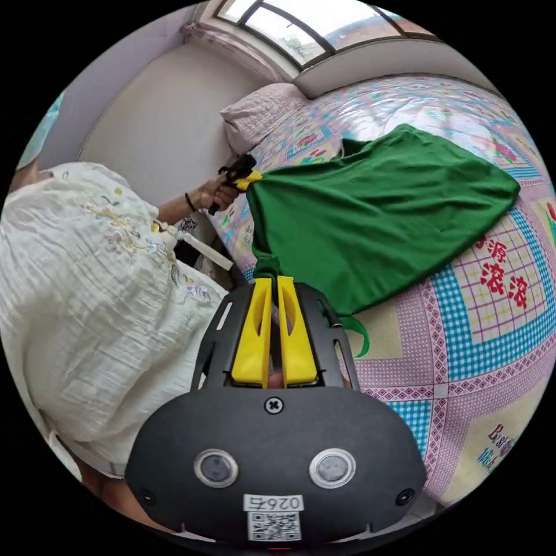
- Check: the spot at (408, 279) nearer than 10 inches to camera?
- Yes.
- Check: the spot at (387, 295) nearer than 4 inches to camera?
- No.
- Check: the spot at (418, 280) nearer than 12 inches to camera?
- Yes.
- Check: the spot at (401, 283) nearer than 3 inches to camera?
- No.
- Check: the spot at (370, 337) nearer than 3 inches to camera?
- No.
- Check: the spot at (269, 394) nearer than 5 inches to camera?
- Yes.
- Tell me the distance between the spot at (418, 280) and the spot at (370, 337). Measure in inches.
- Close to 4.0 inches.
